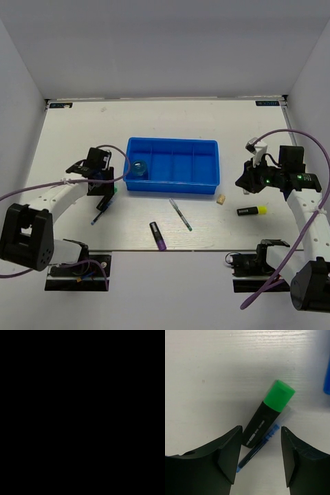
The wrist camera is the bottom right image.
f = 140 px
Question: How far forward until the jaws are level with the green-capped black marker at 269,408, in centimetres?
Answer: 2.9 centimetres

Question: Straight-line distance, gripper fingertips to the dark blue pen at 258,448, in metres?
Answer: 0.066 metres

